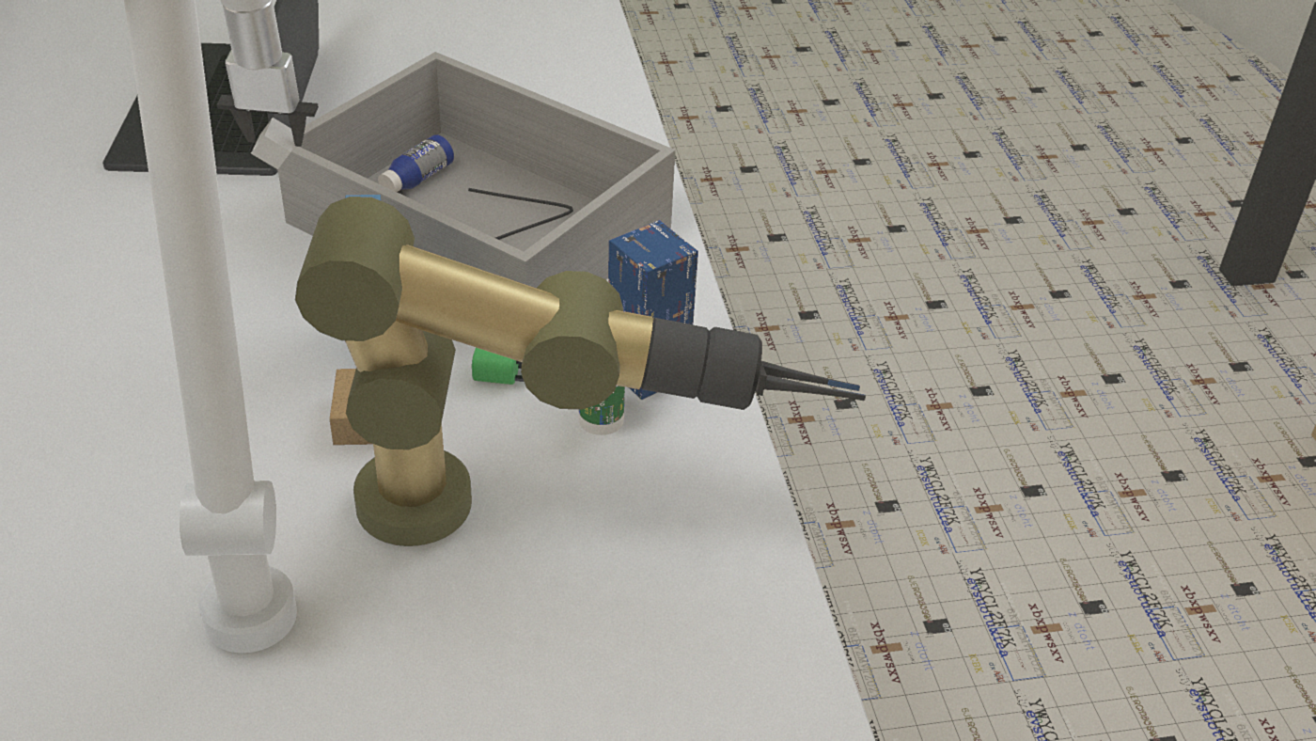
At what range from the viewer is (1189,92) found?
3788mm

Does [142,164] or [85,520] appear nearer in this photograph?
[85,520]

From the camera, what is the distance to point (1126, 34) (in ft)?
13.18

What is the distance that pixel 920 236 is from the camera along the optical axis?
325.1cm

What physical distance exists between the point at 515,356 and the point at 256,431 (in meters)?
0.40

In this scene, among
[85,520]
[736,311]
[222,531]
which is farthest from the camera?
[736,311]

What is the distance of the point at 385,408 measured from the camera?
4.509ft

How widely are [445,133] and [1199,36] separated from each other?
2.71 m

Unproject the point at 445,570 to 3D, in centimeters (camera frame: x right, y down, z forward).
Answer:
(-21.2, 19.9, 146.5)

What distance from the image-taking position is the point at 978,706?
2.29 meters

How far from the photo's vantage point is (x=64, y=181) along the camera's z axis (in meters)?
1.95

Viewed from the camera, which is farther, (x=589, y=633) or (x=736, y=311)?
(x=736, y=311)

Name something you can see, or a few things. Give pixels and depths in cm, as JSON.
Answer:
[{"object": "block", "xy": [274, 143], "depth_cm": 155.7}]

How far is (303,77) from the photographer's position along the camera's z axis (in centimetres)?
211.6

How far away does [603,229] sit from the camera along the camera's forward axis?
1.78 meters

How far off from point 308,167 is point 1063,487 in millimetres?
1521

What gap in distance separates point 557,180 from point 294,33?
416 millimetres

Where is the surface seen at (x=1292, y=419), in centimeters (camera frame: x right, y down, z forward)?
(122.3, 9.5, 283.5)
